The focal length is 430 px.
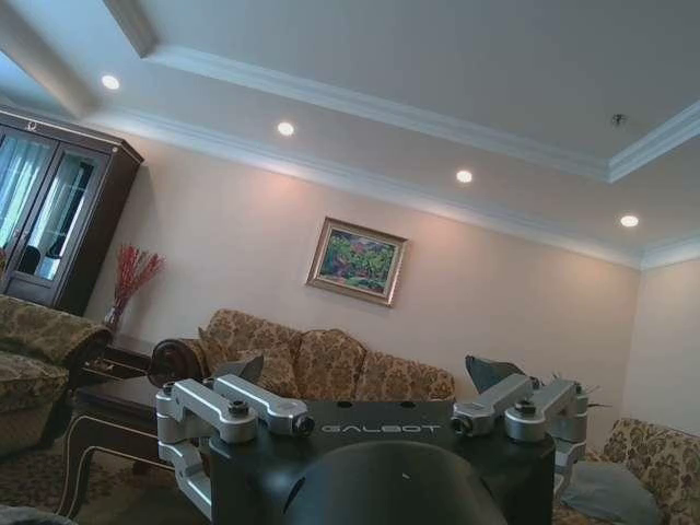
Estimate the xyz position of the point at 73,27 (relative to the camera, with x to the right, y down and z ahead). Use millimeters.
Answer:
(-1819, -1597, 2834)

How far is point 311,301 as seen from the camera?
12.079ft

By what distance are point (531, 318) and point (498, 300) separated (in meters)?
0.326

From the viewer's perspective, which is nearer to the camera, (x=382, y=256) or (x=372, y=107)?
(x=372, y=107)

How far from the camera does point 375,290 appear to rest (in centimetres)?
371.4

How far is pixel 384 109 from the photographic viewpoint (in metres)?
2.936

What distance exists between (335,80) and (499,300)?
228.1 centimetres

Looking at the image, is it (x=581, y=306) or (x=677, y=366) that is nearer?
(x=677, y=366)

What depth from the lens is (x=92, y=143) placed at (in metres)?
3.413

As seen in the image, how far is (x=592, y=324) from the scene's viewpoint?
372.8 centimetres

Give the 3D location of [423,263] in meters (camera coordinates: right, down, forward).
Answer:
(0.696, -0.022, 3.785)

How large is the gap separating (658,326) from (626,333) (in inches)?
11.97

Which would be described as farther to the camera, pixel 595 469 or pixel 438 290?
pixel 438 290

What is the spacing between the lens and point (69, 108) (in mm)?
3725

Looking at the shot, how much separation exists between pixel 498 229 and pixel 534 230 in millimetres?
328

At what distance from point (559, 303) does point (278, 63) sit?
9.930 feet

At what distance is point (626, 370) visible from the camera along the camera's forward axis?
3.660 meters

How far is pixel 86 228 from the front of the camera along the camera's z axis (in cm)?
333.6

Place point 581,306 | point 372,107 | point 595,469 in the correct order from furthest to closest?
1. point 581,306
2. point 372,107
3. point 595,469

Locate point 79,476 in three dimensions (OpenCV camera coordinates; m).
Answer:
(-0.959, 0.762, 1.525)

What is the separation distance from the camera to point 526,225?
386.0 cm

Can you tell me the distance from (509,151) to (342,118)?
118.0 centimetres

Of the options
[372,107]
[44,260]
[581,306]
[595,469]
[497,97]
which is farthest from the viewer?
[581,306]
